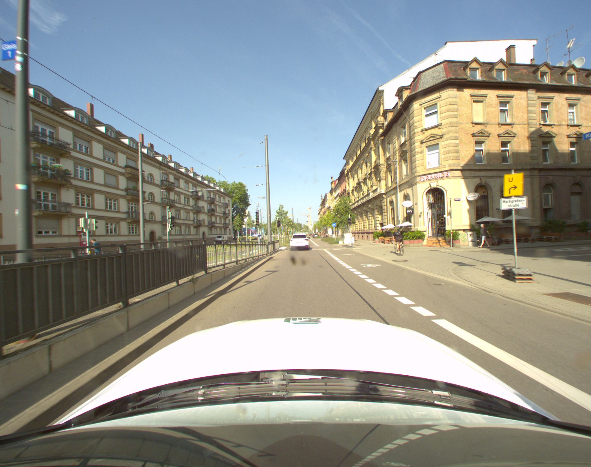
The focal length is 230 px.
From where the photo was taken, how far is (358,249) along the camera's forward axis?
1915 centimetres

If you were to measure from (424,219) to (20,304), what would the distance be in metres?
22.3

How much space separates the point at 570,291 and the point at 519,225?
61.0 ft

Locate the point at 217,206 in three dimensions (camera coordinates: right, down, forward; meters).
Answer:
(-22.58, -7.73, 65.45)

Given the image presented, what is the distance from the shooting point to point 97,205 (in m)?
28.1

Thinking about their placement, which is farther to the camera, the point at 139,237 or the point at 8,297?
the point at 139,237

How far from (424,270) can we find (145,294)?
876 cm

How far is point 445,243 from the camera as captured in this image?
60.2ft

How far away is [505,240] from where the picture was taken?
17.9 meters

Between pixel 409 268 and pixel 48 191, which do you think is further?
pixel 48 191

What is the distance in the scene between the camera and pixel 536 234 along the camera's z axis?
18.6 m

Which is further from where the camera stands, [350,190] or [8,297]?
[350,190]

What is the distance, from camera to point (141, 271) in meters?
3.93

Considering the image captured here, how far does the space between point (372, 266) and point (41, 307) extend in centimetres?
945

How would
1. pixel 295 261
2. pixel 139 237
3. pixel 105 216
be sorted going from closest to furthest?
pixel 295 261 < pixel 105 216 < pixel 139 237

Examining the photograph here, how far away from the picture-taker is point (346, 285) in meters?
6.44

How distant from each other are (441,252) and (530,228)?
11.5 m

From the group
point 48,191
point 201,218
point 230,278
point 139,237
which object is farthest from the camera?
point 201,218

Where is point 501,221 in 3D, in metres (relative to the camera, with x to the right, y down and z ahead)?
(17.25, -0.97, 18.52)

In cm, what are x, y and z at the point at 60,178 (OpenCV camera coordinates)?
(-2455, -569, 2393)

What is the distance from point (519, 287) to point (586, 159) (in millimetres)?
25964

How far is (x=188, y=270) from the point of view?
5455 millimetres

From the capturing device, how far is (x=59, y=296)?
8.61 ft
